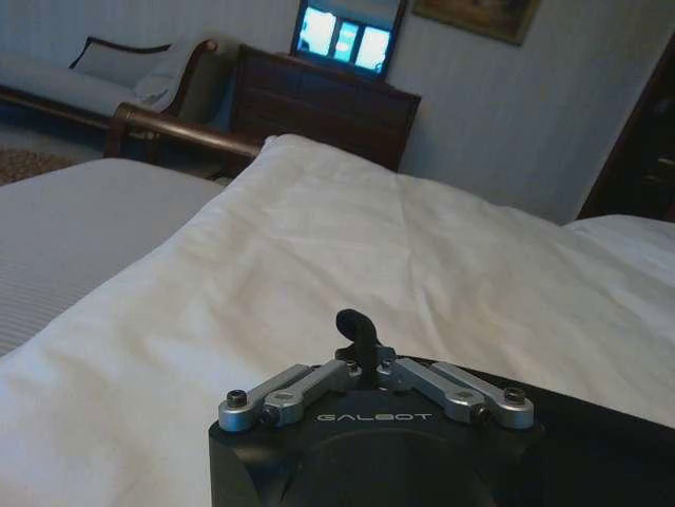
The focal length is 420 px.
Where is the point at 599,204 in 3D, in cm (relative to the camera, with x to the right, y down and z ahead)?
(195.9, -40.8, 312.2)

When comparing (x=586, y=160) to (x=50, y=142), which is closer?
(x=50, y=142)

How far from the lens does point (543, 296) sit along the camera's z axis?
594 mm

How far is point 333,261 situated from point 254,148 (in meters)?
0.893

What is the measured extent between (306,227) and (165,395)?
37.3cm

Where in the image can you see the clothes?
(591, 416)

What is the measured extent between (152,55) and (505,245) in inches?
115.63

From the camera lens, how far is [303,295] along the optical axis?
40.7 centimetres

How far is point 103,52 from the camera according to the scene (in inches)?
113.03

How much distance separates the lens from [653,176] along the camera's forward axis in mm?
2970

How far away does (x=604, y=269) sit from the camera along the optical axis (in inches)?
31.92

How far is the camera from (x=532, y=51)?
2882mm

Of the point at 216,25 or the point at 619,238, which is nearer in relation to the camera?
the point at 619,238

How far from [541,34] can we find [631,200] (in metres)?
1.363

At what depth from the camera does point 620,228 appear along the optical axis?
1258 millimetres

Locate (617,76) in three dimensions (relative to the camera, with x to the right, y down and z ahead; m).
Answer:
(1.963, -1.285, 2.924)

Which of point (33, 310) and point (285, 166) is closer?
point (33, 310)

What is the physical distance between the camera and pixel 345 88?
2.558 meters
